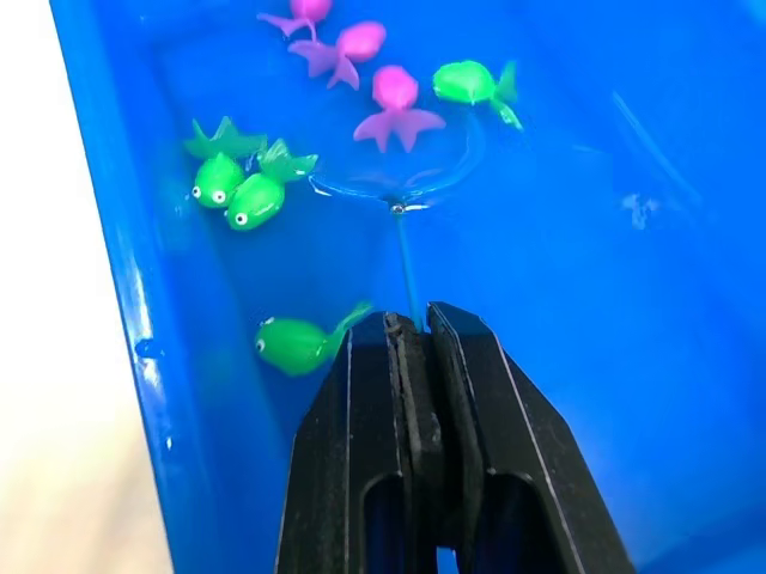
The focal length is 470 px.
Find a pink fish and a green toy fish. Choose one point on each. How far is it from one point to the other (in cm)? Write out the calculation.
Pink fish: at (395, 89), depth ≈ 17.7 cm
Green toy fish: at (256, 202), depth ≈ 16.4 cm
Difference in the image plane ≈ 6.7 cm
Depth difference = 17.7 - 16.4 = 1.3 cm
Total distance = √(difference in the image plane² + depth difference²) = √(6.7² + 1.3²) = 6.8 cm
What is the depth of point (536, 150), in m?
0.189
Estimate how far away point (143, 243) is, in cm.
11.0
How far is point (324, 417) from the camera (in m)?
0.063
